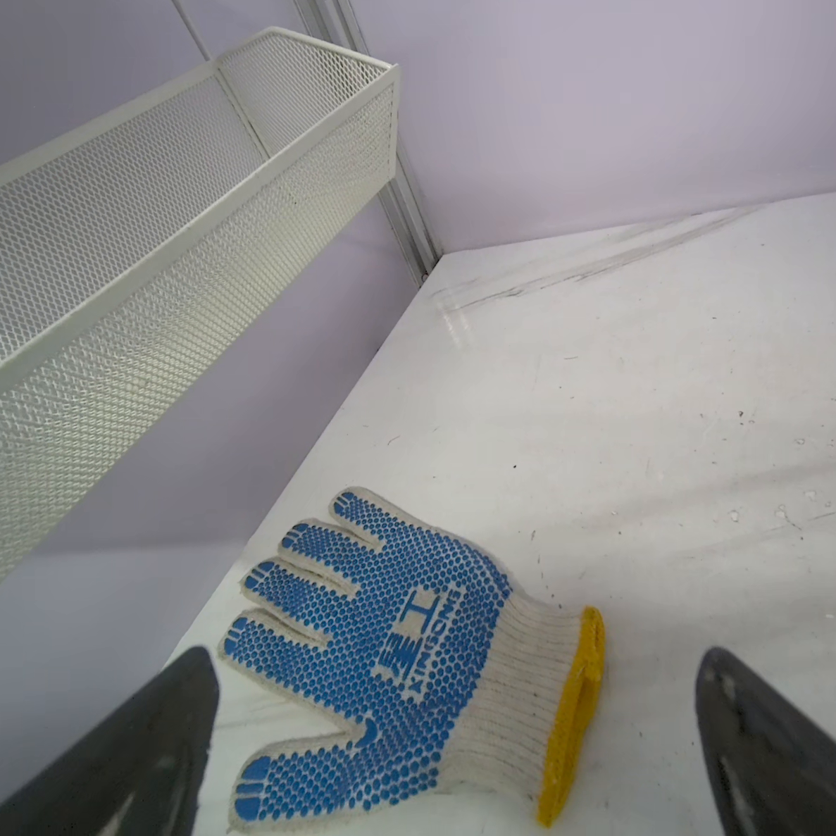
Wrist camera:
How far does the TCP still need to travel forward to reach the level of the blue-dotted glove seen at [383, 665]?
In the pointing direction, the distance still to close between the jaws and the blue-dotted glove seen at [383, 665] is 9.4cm.
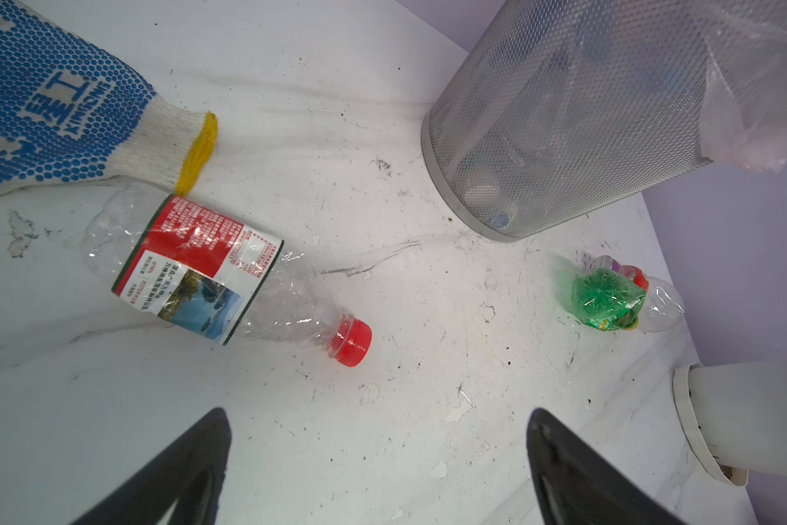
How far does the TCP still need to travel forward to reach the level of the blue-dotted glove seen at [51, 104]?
In the pointing direction, the distance still to close between the jaws and the blue-dotted glove seen at [51, 104] is 16.1cm.
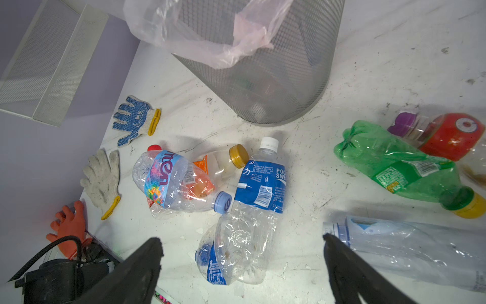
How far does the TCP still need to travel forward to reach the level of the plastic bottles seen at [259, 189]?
In the pointing direction, the distance still to close between the jaws and the plastic bottles seen at [259, 189] is 15.3cm.
